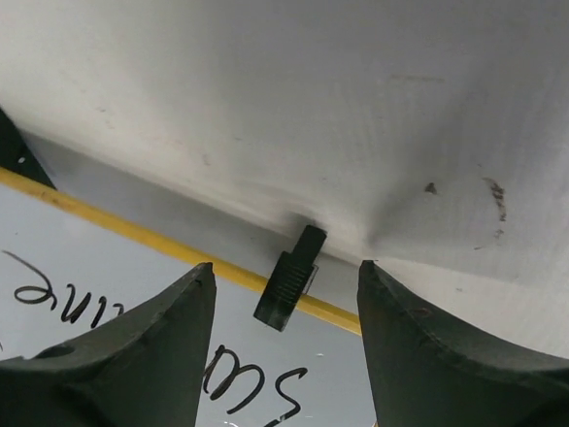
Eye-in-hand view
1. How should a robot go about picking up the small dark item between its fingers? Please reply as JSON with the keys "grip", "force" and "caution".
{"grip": "close both fingers on the sides of its thicker part", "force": "gentle but firm", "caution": "lift it straight up so the yellow strip beneath is not dragged along"}
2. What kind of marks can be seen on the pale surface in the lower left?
It has dark, looping handwritten letters on it.
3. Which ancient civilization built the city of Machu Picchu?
Machu Picchu was built by the Inca.
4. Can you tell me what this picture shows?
A close-up view shows two dark gripper fingers on either side of a small black object, which lies over a thin yellow strip on pale surfaces with some dark markings.
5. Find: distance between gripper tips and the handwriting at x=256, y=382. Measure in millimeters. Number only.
71
